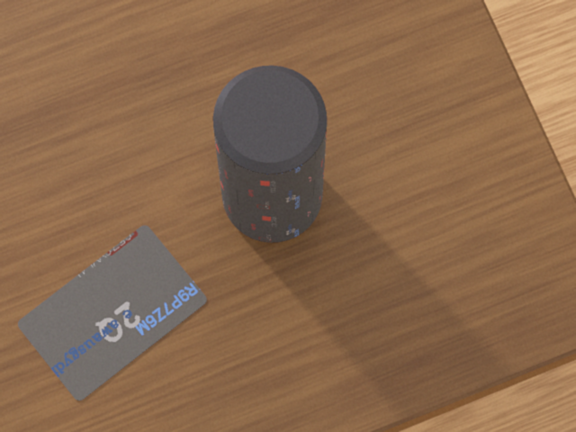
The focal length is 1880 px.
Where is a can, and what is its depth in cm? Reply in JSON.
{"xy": [271, 152], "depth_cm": 86.5}
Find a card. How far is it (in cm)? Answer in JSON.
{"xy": [112, 312], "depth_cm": 98.1}
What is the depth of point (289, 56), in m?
1.02
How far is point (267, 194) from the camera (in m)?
0.90
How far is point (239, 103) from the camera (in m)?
0.87
